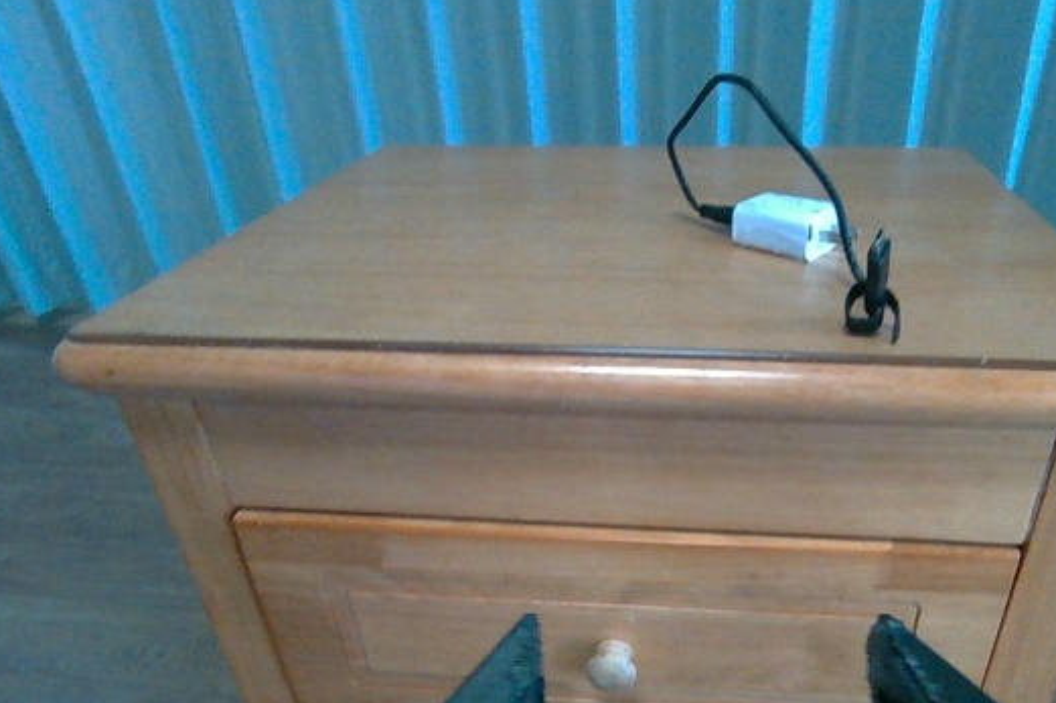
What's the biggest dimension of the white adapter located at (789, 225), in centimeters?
5.8 cm end to end.

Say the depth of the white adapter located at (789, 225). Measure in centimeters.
41.3 cm, roughly.

